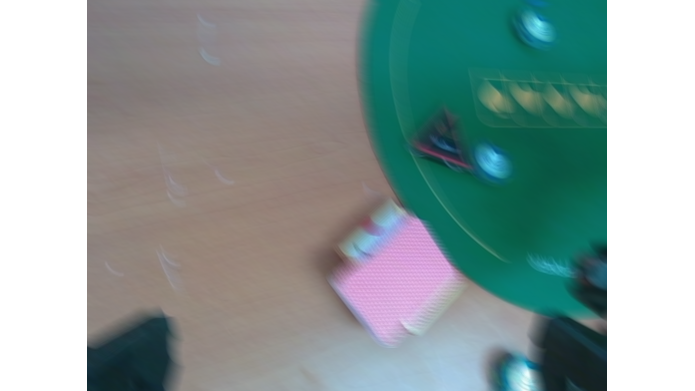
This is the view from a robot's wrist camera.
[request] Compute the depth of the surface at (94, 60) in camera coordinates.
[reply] 30.9 centimeters
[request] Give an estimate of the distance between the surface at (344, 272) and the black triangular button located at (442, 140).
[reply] 16.4 centimeters
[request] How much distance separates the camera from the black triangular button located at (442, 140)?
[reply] 38.0 centimeters
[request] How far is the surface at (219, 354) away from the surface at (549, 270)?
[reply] 33.1 centimeters
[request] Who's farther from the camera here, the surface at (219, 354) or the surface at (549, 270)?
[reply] The surface at (549, 270)
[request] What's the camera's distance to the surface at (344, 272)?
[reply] 30.8 centimeters
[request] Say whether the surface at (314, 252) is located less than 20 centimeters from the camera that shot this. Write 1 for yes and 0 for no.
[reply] 0
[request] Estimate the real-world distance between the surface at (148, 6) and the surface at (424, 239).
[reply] 30.5 centimeters
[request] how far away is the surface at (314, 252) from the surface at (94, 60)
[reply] 23.3 centimeters
